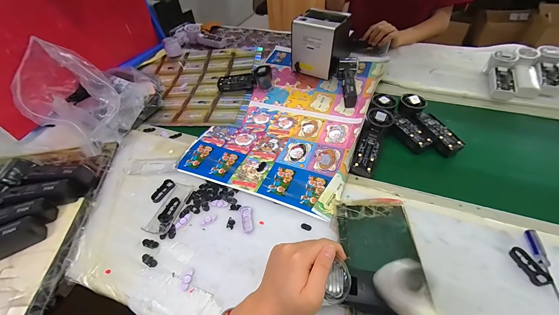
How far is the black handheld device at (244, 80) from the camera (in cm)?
70.4
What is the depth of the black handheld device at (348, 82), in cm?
65.3
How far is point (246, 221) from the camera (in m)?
0.414
